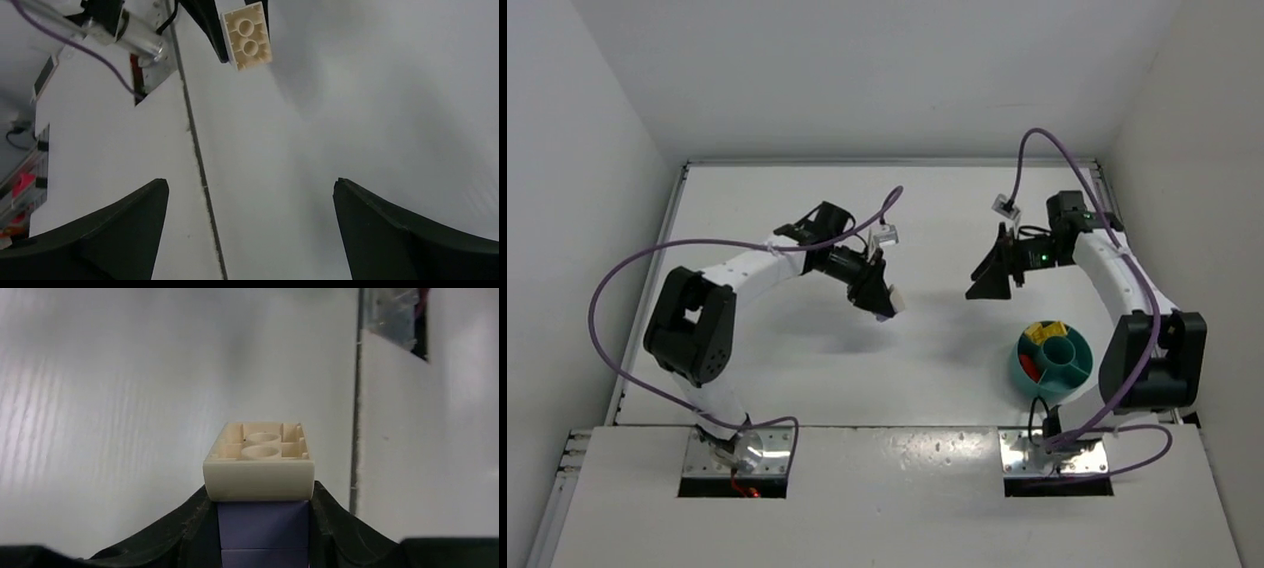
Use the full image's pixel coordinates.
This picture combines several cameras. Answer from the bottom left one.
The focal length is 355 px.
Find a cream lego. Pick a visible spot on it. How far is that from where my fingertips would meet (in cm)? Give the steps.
Where the fingertips would meet: at (266, 488), depth ≈ 14.9 cm
Cream lego: at (259, 472), depth ≈ 10.2 cm
Ahead = object depth - fingertip depth = 10.2 - 14.9 = -4.7 cm
Right of the fingertips ≈ 0.0 cm
Down from the fingertips ≈ -1.1 cm
Distance = sqrt(ahead^2 + right^2 + down^2) = sqrt((-4.7)^2 + 0.0^2 + (-1.1)^2) = 4.8 cm
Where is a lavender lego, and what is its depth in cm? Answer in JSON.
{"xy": [264, 544], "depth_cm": 12.4}
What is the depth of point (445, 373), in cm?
49.9
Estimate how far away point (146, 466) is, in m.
0.250
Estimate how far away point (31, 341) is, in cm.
21.9
